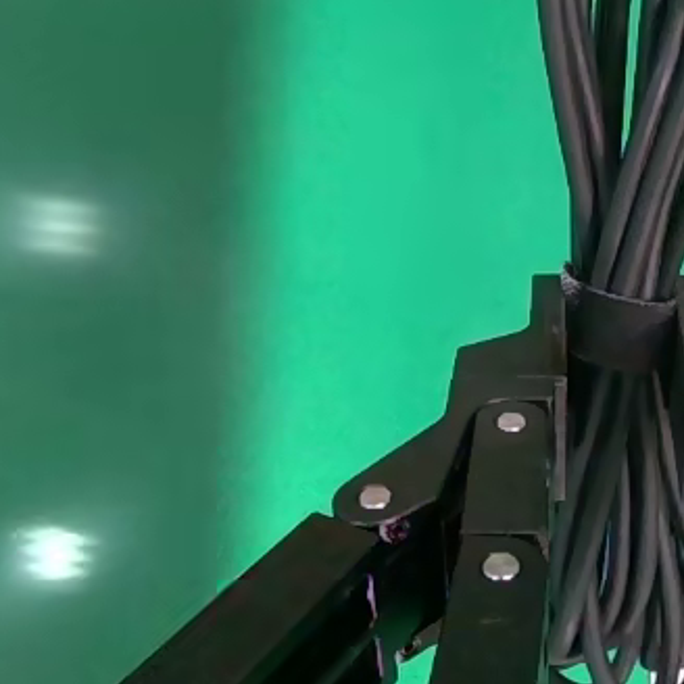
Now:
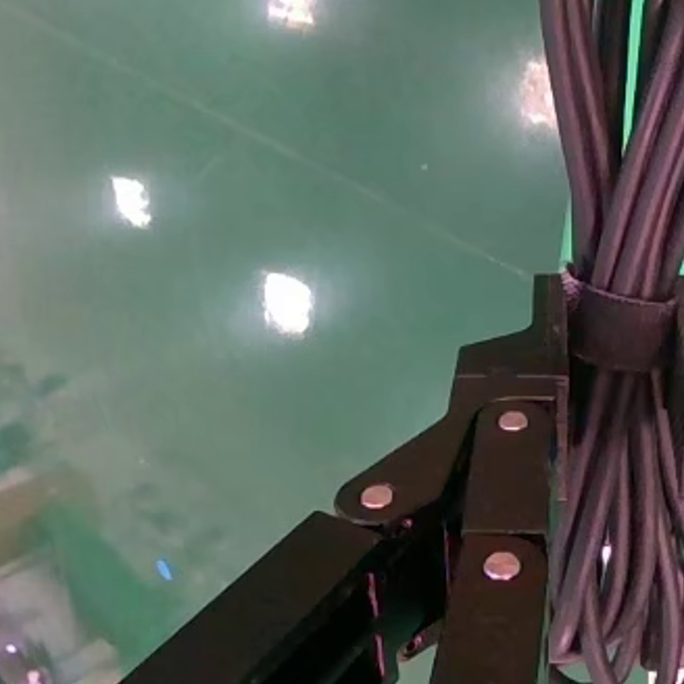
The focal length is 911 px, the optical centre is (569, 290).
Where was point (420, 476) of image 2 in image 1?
on the gripper
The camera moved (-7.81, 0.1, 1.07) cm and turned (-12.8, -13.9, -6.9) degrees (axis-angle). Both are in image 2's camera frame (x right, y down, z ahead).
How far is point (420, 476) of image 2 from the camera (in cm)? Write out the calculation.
In image 1: it moves with the camera, so can't triangulate
Depth: about 11.3 cm
